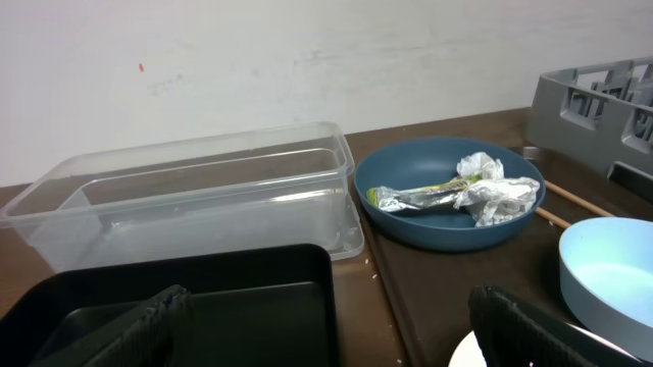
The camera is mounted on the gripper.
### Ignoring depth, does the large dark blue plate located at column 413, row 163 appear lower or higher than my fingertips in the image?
Higher

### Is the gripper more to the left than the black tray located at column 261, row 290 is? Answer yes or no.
No

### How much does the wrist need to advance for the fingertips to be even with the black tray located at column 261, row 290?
Approximately 17.0 centimetres

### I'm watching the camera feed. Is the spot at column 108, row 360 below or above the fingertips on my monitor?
Below

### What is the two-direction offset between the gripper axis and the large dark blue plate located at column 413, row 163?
11.7 centimetres to the right, 10.5 centimetres down

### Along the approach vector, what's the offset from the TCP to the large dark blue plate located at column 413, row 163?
Approximately 35.6 centimetres

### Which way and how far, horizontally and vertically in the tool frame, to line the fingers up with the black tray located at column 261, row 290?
6.4 centimetres to the left, 15.9 centimetres down

